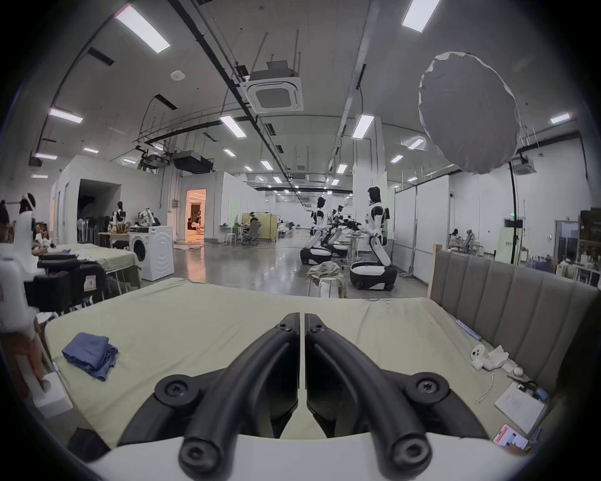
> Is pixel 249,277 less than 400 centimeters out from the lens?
Yes.
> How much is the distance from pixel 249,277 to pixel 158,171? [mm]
7162 millimeters.
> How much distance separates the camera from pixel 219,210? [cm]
704.9 centimeters.
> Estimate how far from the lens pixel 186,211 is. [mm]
7010 millimeters.
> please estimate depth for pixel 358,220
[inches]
235.8 inches.
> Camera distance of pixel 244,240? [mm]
7292 millimeters.
